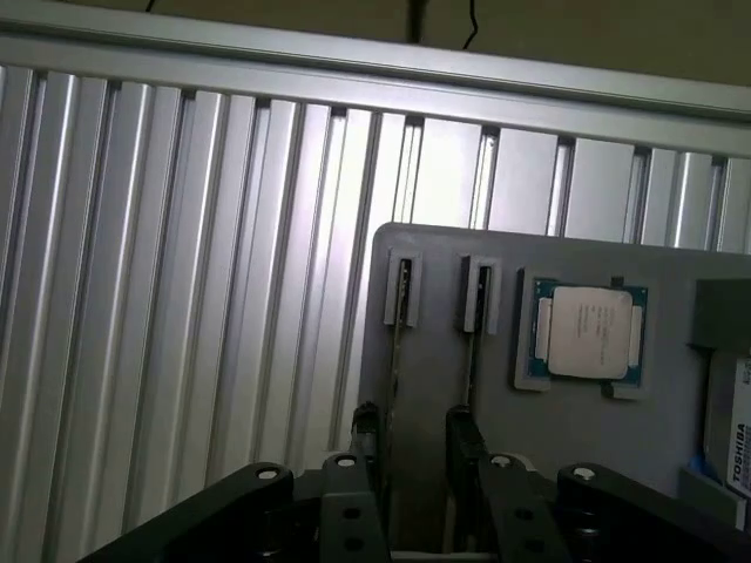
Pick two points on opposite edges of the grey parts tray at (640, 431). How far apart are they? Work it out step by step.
Physical size ≈ 16.9 cm
Edge pixels: (360, 382), (700, 413)
Apparent size = sqrt((700 - 360)^2 + (413 - 382)^2) = 341 px
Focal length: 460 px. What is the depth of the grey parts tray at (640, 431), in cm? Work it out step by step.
Depth = focal length * physical size / apparent size = 460 * 16.9 / 341 = 22.8 cm
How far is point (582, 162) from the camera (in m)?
0.24
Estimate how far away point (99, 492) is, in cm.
23.9
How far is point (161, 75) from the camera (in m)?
0.24
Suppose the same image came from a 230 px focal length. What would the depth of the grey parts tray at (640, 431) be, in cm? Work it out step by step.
Depth = focal length * physical size / apparent size = 230 * 16.9 / 341 = 11.4 cm
